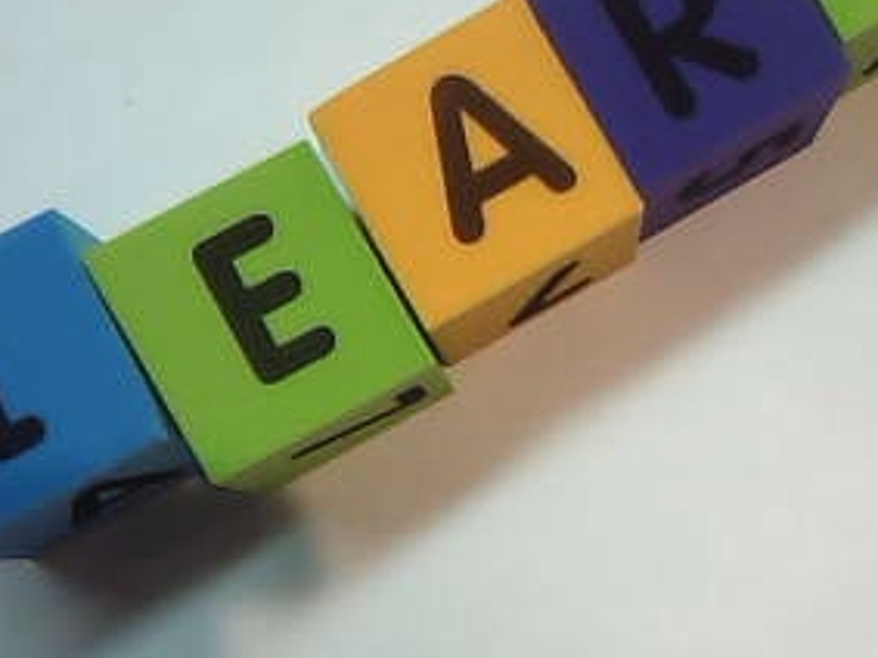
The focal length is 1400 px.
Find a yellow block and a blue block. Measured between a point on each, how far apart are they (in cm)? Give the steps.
Yellow block: pixel (494, 197), depth ≈ 27.5 cm
Blue block: pixel (10, 414), depth ≈ 26.7 cm
Difference across the image ≈ 10.0 cm
Depth difference = 27.5 − 26.7 = 0.8 cm
Distance = √(difference across the image² + depth difference²) = √(10.0² + 0.8²) = 10.0 cm
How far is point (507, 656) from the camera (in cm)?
32.4
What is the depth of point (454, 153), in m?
0.274
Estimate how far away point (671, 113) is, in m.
0.277
